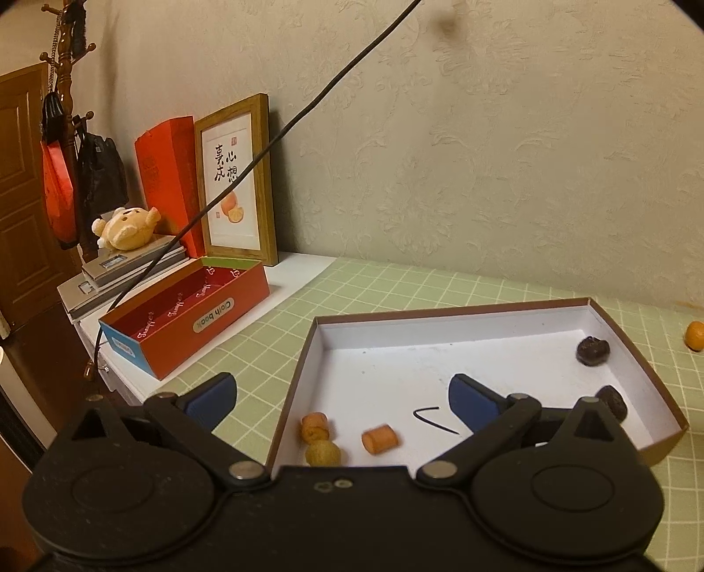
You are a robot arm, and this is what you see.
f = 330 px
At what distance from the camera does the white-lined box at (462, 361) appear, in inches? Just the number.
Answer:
12.8
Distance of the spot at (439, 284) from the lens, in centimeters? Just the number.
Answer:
47.1
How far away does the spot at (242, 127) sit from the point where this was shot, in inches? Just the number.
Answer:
22.6
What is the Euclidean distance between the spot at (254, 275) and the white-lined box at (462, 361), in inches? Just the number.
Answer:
12.9
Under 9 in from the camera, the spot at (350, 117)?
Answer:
No
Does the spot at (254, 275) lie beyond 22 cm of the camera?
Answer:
Yes
